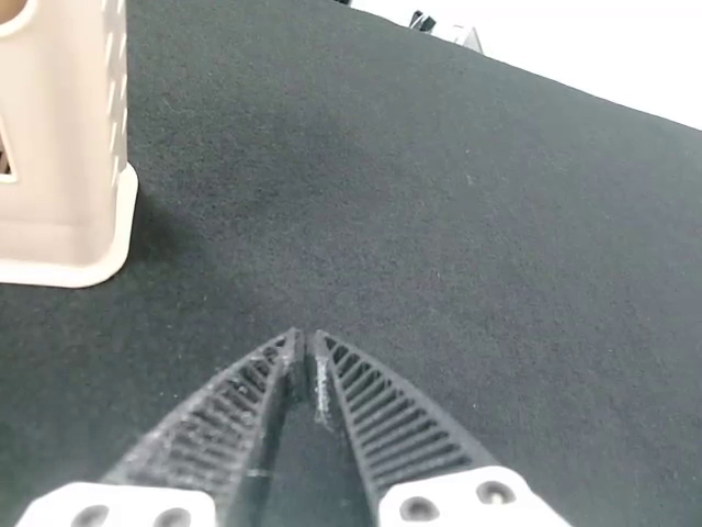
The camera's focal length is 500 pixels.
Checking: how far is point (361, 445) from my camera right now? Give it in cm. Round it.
9 cm.

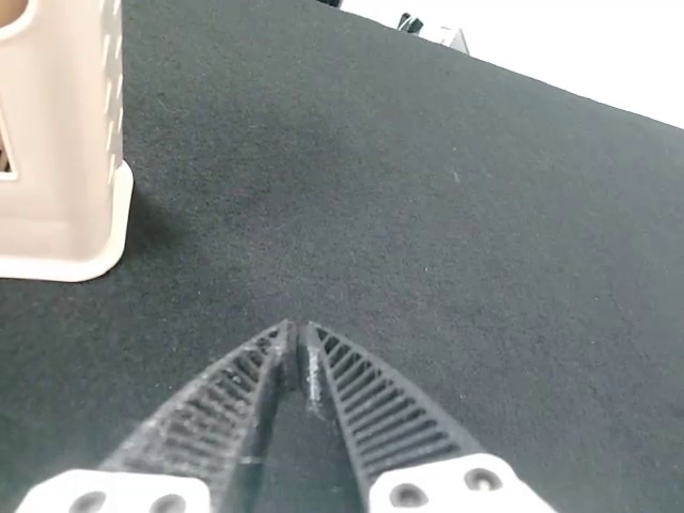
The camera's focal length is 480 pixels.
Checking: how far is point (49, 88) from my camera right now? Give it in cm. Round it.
12 cm.

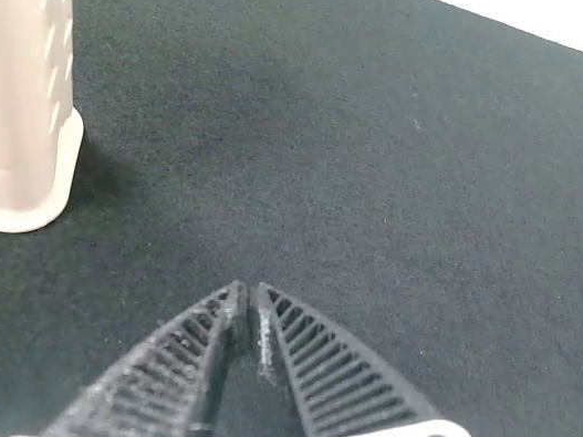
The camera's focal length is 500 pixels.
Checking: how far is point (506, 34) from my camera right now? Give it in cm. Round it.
37 cm.

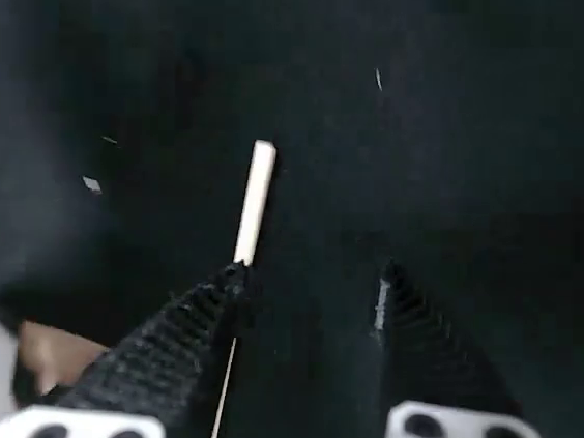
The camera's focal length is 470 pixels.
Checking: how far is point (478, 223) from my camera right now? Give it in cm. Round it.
14 cm.

